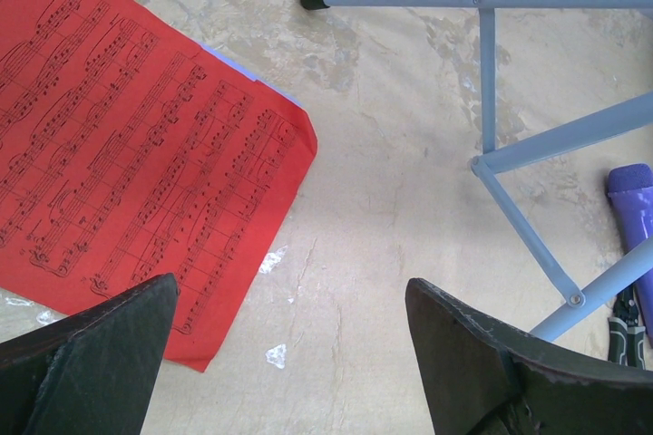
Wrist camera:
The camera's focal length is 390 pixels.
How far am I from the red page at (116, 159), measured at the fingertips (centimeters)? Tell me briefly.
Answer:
The red page at (116, 159) is located 18.2 centimeters from the end effector's fingertips.
